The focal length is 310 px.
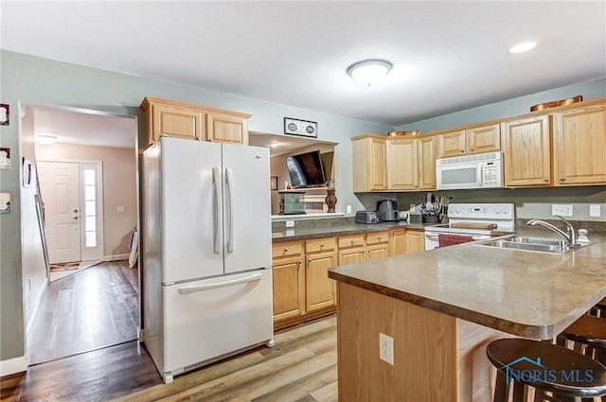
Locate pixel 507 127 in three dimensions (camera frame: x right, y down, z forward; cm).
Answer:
(219, -79, 332)

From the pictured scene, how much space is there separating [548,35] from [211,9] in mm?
2284

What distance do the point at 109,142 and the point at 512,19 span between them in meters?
6.37

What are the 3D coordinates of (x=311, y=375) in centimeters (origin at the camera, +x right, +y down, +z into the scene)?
(6, 124, 219)

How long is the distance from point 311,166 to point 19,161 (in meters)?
3.37

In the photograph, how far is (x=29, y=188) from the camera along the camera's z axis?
3.53 meters

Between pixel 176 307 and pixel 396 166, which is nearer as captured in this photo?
pixel 176 307

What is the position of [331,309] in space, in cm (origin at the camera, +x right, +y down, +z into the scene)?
(31, 118, 334)

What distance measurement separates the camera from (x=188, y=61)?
8.19ft

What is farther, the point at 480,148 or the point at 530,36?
the point at 480,148

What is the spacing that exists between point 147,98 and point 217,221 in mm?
1194

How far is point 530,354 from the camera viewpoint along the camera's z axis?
3.68 feet

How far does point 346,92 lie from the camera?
3.26 m

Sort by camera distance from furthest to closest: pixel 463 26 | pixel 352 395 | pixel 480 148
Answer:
pixel 480 148 > pixel 463 26 > pixel 352 395

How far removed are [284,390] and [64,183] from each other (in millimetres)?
6245

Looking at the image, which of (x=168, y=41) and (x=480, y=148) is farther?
(x=480, y=148)

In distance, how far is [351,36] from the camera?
2133 millimetres

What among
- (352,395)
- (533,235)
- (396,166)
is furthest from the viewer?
(396,166)

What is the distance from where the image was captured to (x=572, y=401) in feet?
3.23

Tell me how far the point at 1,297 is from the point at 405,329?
9.25ft

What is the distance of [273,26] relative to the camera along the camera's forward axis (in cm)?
202

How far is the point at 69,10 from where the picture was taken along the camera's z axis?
181cm

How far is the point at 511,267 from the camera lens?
1.51 m
